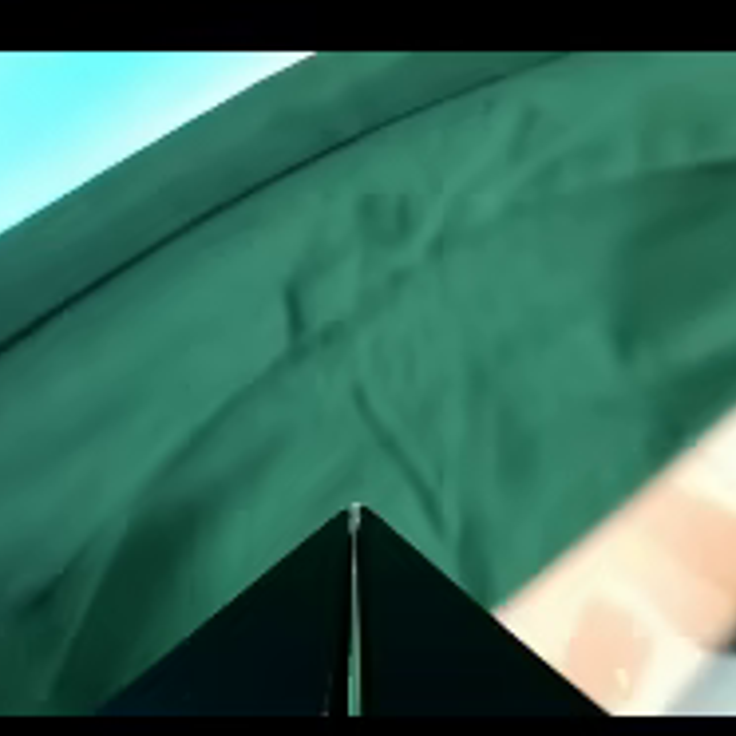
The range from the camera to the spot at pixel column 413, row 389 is 28.9 centimeters.
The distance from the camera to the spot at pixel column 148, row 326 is 23.2 centimeters.
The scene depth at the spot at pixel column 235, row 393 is 25.1 centimeters.
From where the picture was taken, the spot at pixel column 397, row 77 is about 25.9 centimeters away.
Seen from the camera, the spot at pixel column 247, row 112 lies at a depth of 23.4 centimeters.
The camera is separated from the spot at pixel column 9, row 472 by 22.0 centimeters.
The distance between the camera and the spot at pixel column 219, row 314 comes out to 24.3 centimeters.
